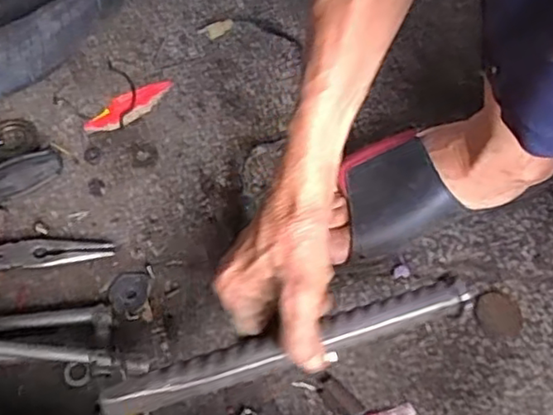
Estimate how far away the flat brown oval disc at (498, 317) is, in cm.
48.3
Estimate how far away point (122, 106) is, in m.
0.597
